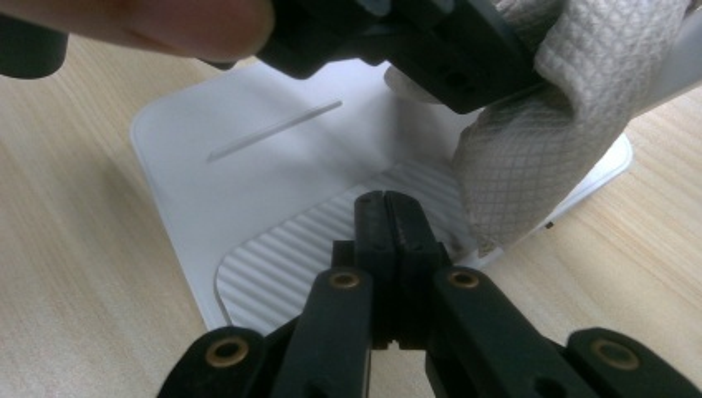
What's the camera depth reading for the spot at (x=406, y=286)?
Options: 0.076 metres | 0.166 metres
0.076 metres
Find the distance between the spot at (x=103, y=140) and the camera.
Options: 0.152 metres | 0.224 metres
0.152 metres
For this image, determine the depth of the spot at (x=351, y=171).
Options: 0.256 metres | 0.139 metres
0.139 metres
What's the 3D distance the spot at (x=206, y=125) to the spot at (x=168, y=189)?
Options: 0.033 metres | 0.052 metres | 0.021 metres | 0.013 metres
0.033 metres
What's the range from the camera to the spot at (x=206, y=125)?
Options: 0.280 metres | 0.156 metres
0.156 metres
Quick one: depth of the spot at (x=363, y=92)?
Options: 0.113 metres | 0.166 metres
0.166 metres
